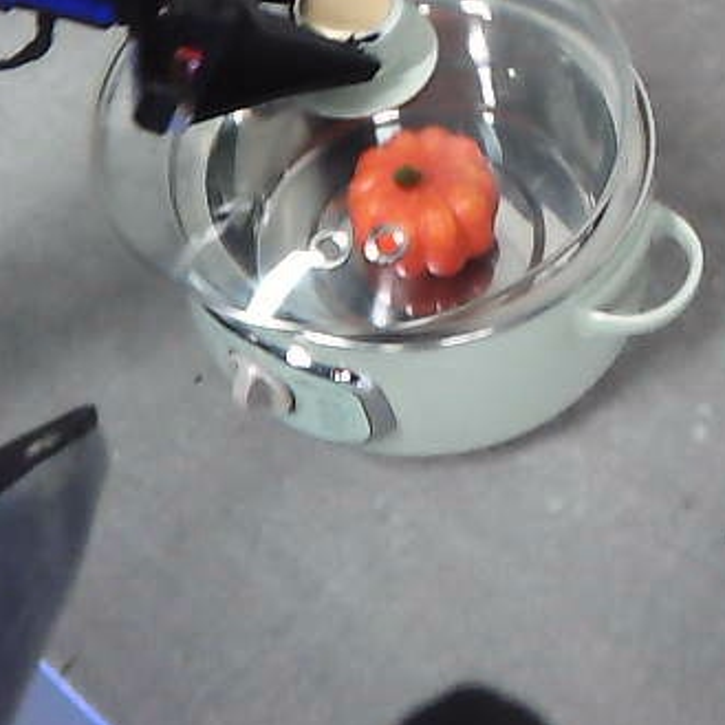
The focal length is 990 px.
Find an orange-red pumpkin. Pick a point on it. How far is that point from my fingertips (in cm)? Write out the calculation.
Where the fingertips would meet: at (455, 433), depth ~ 13.4 cm
Orange-red pumpkin: at (421, 203), depth ~ 49.4 cm
Forward = object depth - fingertip depth = 49.4 - 13.4 = 36.0 cm
Right of the fingertips ~ -1.7 cm
Down from the fingertips ~ -4.5 cm
Straight-line distance = sqrt(forward**2 + right**2 + down**2) = sqrt(36.0**2 + (-1.7)**2 + (-4.5)**2) = 36.3 cm
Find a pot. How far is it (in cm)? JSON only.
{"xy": [483, 380], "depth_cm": 44.7}
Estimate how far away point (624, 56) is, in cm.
49.6
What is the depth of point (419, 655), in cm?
47.6
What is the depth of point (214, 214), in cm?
49.0
